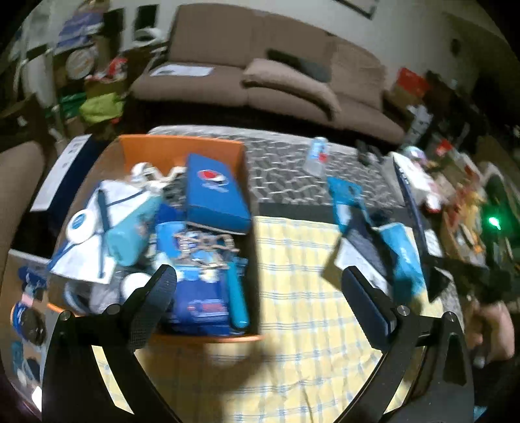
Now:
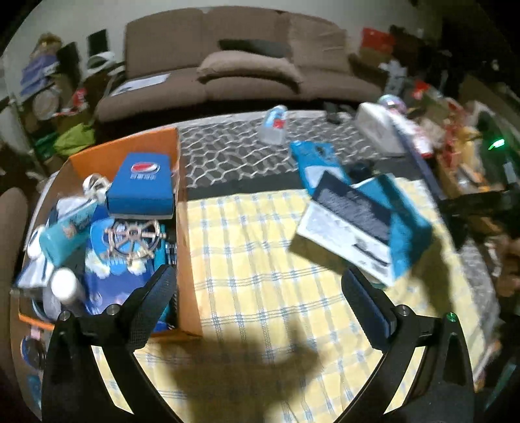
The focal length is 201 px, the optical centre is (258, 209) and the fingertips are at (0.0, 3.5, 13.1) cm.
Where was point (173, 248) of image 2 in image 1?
[241, 261]
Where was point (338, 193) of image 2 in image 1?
[363, 234]
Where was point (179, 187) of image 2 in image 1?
[252, 208]
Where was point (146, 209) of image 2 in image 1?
[224, 223]
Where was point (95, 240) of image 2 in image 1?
[164, 242]
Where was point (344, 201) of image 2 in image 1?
[366, 242]
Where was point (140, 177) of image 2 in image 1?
[213, 187]
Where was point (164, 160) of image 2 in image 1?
[229, 173]
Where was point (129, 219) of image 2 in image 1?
[202, 228]
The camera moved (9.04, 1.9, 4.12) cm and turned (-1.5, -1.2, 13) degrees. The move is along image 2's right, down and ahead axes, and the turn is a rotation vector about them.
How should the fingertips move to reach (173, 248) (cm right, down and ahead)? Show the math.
Match in image 1: (241, 261)
Lens distortion: too large to triangulate
Depth ≈ 20.0 cm
Right of the camera ≈ -9.1 cm
Down from the camera ≈ 4.2 cm
From the fingertips = (right, down, depth) - fingertips = (-9.1, 4.2, 20.0) - (0.0, 3.5, 13.1) = (-9.1, 0.7, 6.9) cm
Is that point where the fingertips would close? no
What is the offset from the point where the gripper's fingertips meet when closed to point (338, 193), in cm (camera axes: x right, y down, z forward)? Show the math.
Match in image 1: (363, 234)
Lens distortion: too large to triangulate
Depth ≈ 32.5 cm
Right of the camera ≈ 13.7 cm
Down from the camera ≈ -2.8 cm
From the fingertips = (right, down, depth) - fingertips = (13.7, -2.8, 32.5) - (0.0, 3.5, 13.1) = (13.7, -6.3, 19.4) cm
Is that point where the fingertips would close? no
